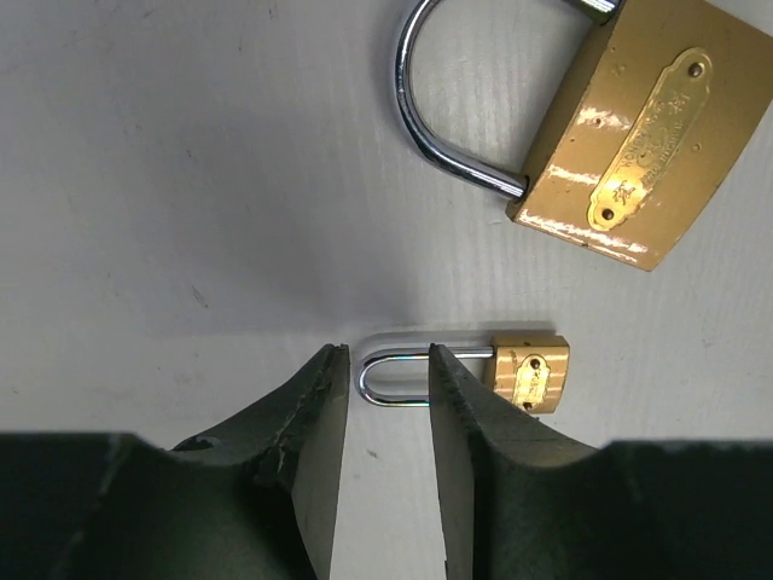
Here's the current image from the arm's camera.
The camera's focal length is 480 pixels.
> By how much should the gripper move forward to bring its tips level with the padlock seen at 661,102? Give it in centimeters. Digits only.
3.4
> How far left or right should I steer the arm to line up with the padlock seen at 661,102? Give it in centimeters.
right 7.0
